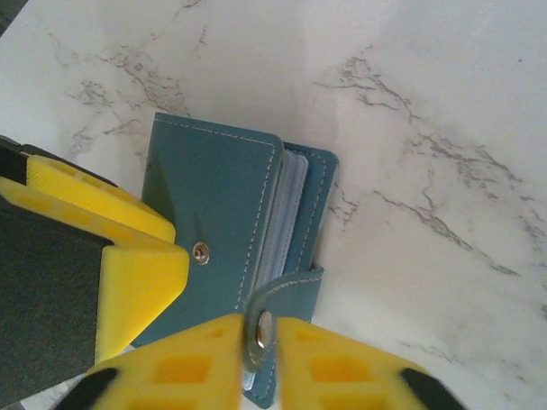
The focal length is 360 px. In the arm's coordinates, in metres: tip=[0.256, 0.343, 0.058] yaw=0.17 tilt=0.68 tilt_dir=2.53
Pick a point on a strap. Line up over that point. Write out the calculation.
Strap: pixel (281, 297)
Spot straight below the gripper: (311, 303)
Gap right in the image ≈ -0.004 m
Gap up in the image ≈ 0.005 m
Image right, in the arm's axes = (cos(yaw), sin(yaw)) = (cos(0.17), sin(0.17)) = (0.986, 0.169)
Image up, in the arm's axes = (-sin(yaw), cos(yaw)) = (-0.169, 0.986)
Move = gap right × image right + gap up × image up = -0.004 × (0.986, 0.169) + 0.005 × (-0.169, 0.986) = (-0.005, 0.004) m
New position = tip + move = (0.256, 0.343) + (-0.005, 0.004) = (0.251, 0.347) m
Distance to move = √((-0.005)² + 0.004²) = 0.006 m
Lined up to begin with (within 0.02 m)? 0.006 < 0.02, so yes
